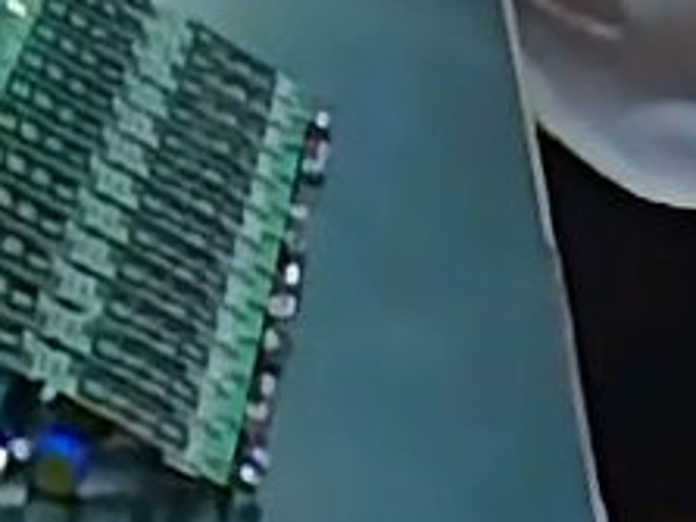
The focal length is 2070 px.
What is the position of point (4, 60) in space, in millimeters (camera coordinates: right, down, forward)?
(-81, -47, 481)

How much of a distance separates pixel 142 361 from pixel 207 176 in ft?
0.252

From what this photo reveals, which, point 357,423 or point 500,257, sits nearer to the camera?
point 357,423

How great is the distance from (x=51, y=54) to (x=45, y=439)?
11.3cm

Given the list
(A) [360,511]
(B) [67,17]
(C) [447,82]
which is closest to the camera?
(A) [360,511]

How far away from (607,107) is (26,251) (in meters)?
0.423

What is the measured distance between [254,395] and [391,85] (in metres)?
0.142

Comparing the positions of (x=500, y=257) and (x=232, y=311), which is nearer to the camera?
(x=232, y=311)

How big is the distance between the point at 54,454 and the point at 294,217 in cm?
11.0

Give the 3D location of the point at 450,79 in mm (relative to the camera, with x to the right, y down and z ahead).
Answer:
(29, -51, 588)

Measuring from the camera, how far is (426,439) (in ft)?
1.551

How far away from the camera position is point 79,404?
1.387 feet

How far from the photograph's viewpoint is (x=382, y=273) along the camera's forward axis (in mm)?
522

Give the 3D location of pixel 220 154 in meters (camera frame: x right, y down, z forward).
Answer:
(-0.032, -0.026, 0.511)

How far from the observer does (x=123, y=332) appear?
0.440 m

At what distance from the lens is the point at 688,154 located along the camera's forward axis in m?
0.813

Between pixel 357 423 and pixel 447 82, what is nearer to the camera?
pixel 357 423

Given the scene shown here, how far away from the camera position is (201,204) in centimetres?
49.2

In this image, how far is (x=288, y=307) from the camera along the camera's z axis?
1.591 ft

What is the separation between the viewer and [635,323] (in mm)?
843

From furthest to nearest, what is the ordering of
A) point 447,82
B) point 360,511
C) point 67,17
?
point 447,82, point 67,17, point 360,511

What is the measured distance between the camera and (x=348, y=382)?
48.0 centimetres
